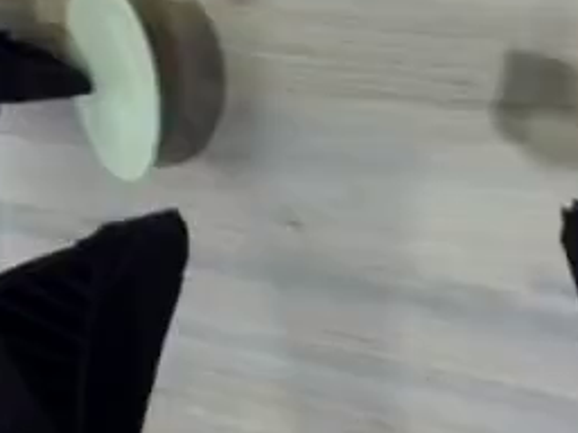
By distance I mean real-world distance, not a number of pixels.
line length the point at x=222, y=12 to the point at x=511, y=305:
0.222 m
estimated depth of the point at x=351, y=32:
0.422 m
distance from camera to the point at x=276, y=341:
0.500 m
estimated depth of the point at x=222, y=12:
0.454 m
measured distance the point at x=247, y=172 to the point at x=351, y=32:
0.104 m
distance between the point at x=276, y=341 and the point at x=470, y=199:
0.154 m
